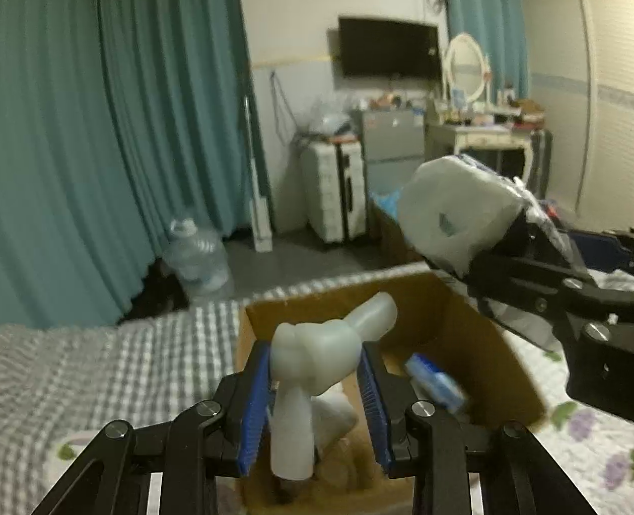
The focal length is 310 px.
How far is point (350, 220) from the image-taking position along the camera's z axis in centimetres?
179.2

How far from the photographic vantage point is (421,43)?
64.97 inches

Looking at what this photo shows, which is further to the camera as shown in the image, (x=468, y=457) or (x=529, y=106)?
(x=529, y=106)

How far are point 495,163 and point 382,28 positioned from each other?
1.35 meters

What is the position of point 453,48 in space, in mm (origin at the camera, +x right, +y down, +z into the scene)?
(974, -1507, 1691)

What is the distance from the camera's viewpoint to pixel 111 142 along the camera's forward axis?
1462 millimetres

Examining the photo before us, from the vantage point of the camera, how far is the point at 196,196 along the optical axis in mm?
1922

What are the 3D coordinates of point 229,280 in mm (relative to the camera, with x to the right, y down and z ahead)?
(-452, 118, 1570)

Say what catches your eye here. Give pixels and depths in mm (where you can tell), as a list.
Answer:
- quilt (618,462)
- TV (386,47): 1641 mm
- pack (457,221)
- open box (467,326): 282 mm
- bed (64,362): 350 mm
- dresser (482,130): 1666 mm

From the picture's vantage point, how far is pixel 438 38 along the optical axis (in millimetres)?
1642

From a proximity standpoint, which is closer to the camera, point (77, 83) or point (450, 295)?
point (450, 295)

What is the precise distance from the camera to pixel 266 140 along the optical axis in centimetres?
185.9

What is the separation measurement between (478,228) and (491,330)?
0.18 m

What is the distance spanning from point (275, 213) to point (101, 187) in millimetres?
1152

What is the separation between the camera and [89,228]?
1.18 metres

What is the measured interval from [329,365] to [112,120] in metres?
2.06

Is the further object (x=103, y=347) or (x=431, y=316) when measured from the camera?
(x=103, y=347)

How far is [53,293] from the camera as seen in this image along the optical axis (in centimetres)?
83.5
